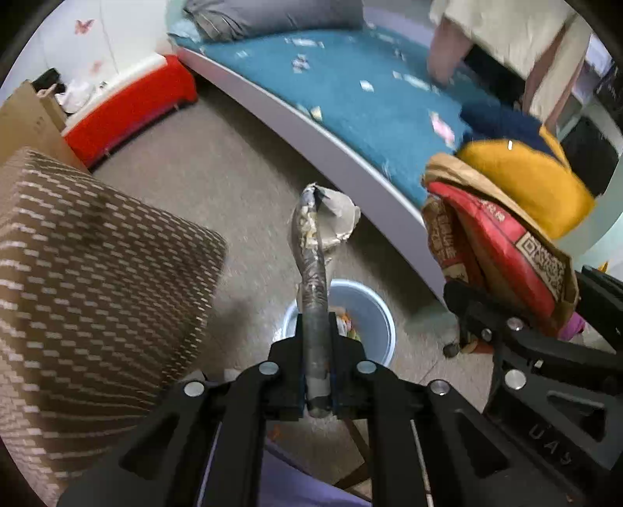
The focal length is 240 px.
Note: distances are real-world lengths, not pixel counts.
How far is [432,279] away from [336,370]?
0.49 m

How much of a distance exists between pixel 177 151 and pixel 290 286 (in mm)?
878

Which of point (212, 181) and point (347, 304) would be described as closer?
point (347, 304)

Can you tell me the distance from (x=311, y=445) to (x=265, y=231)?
0.74m

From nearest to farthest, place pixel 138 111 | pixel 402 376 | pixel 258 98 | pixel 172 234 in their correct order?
1. pixel 172 234
2. pixel 258 98
3. pixel 402 376
4. pixel 138 111

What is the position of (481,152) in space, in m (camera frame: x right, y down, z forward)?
(0.346, -0.224, 0.371)

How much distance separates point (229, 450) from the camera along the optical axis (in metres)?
0.04

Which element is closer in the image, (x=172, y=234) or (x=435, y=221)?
(x=435, y=221)

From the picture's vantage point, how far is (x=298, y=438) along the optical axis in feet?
1.95

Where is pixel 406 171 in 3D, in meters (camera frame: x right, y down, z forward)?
(0.182, -0.177, 0.428)

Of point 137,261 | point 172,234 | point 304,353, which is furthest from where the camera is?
point 172,234

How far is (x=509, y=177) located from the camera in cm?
32.9

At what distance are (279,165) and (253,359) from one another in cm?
74.5

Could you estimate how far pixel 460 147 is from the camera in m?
0.43

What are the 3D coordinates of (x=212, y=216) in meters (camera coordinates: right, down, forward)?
(-0.382, -0.165, 0.833)

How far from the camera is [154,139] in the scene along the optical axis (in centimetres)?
97.4

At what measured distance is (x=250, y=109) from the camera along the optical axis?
690 mm

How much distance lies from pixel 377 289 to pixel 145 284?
2.332ft

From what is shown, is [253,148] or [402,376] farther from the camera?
[253,148]

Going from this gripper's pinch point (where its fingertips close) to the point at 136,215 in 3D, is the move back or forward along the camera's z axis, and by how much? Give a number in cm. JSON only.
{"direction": "forward", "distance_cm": 3.5}

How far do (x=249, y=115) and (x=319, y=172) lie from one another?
54.9 cm

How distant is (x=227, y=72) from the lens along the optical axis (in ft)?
2.04

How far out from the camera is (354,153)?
47.6 centimetres

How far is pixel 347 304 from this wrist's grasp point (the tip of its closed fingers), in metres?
0.52

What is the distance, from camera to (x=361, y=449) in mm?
394

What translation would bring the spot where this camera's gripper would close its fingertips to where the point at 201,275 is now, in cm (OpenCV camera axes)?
(-13.9, -1.6, 14.2)

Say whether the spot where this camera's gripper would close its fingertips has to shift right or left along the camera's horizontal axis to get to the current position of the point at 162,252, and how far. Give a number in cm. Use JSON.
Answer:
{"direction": "left", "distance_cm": 15.3}
